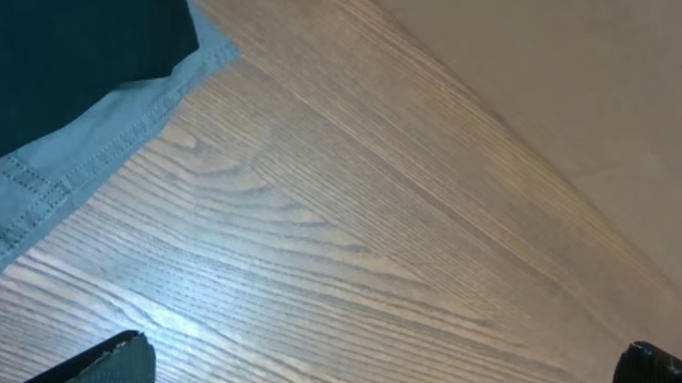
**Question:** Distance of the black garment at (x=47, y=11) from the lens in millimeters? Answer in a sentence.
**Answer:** In this image, the depth of the black garment is roughly 211 mm.

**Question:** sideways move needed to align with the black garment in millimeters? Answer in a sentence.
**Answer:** The left-right offset of the black garment with respect to the end effector is 148 mm left.

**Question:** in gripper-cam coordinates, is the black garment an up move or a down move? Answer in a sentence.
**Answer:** Aiming the end effector at the black garment requires, in the camera image, a move up.

